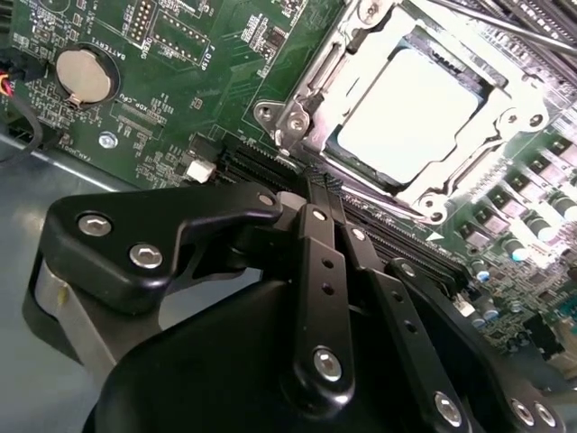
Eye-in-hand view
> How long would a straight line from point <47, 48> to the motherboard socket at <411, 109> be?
5.5 inches or so.
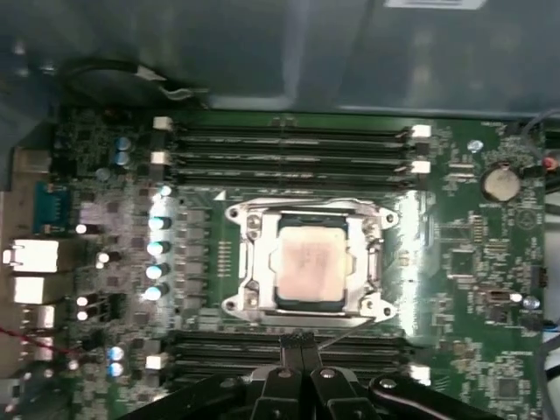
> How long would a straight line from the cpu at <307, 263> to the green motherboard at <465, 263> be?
3.8 inches or so.
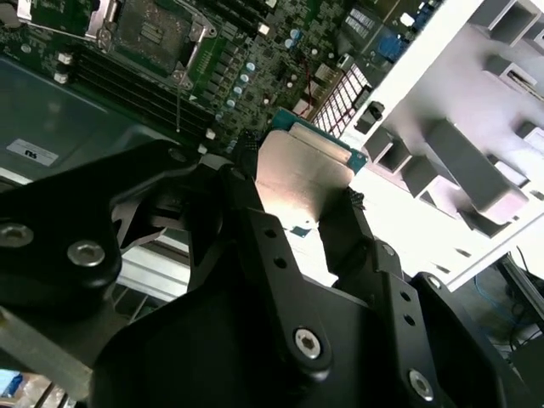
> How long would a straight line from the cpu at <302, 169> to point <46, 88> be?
12.0 inches or so.
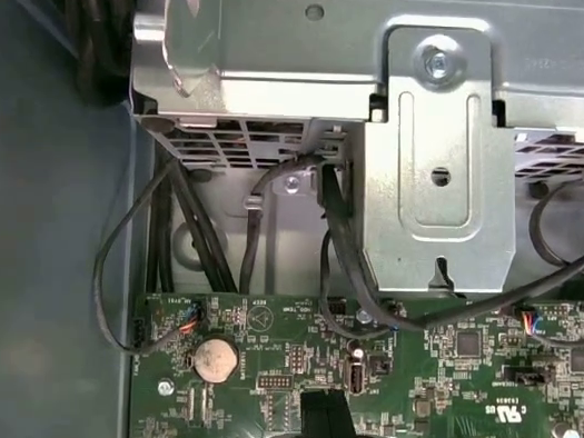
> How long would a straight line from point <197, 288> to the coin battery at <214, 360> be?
1.6 inches or so.
